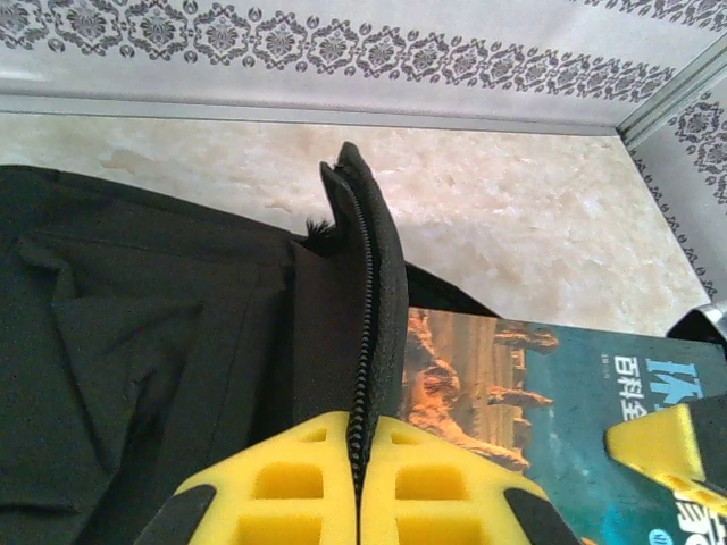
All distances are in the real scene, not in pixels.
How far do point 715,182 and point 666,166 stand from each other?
0.08m

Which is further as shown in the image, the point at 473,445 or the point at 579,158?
the point at 579,158

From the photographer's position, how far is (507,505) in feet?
0.19

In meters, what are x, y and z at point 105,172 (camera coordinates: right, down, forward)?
(-0.240, -0.100, 0.424)

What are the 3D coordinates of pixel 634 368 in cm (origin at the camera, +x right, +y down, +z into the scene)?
(15.6, 5.2, 24.9)

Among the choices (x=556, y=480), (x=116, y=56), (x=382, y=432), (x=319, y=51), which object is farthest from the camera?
(x=319, y=51)

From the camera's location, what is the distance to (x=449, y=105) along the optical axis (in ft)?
2.05

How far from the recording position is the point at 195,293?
36.8 cm

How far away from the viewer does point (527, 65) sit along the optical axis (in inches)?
23.36

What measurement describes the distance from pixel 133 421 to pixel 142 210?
176 millimetres

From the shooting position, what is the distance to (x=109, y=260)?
1.173 feet

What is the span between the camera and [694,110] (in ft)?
2.29

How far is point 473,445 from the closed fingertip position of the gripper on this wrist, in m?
0.15

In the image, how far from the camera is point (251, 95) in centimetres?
52.2

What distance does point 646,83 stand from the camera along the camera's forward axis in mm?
693

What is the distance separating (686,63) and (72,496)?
0.91 metres

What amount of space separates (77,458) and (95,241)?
0.550 feet

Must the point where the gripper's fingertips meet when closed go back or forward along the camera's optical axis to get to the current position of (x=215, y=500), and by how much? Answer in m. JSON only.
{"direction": "back", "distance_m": 0.033}

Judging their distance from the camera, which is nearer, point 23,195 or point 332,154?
point 23,195

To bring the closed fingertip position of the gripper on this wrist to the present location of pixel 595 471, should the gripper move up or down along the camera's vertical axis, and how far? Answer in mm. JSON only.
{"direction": "down", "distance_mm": 62}

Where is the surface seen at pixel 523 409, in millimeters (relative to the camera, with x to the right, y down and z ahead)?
(89, 71, 237)

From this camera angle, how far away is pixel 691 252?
719 millimetres

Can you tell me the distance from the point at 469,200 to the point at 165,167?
35.4 centimetres

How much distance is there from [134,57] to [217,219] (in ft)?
0.65

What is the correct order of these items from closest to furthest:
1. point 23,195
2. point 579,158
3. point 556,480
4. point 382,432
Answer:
1. point 382,432
2. point 556,480
3. point 23,195
4. point 579,158

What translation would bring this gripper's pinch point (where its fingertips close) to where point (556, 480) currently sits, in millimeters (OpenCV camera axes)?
(97, 66, 123)

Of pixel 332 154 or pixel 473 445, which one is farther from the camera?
pixel 332 154
